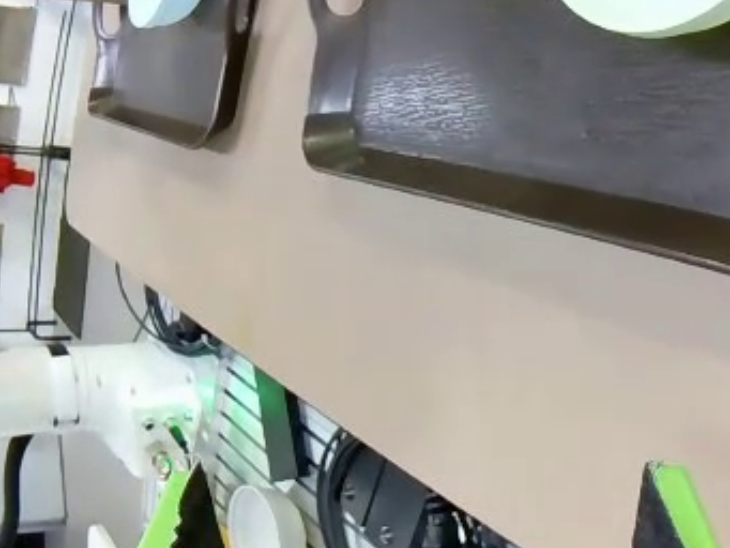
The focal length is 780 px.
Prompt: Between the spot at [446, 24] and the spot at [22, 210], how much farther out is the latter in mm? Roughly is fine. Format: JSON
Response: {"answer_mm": 3573}

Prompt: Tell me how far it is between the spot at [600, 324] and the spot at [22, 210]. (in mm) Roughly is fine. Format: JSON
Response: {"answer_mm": 4175}

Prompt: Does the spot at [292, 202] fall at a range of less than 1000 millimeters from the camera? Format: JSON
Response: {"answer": true}

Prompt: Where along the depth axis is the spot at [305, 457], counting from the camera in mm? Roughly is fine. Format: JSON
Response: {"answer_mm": 811}

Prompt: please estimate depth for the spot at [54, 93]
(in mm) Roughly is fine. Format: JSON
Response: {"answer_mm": 3989}

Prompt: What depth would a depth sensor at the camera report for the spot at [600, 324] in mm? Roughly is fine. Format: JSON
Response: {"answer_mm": 340}

